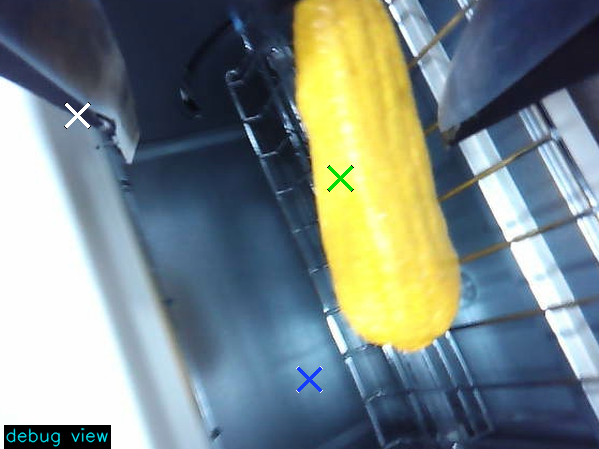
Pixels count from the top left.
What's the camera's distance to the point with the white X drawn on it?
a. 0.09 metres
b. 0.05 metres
a
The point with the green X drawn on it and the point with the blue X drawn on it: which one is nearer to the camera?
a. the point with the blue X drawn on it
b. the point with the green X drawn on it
b
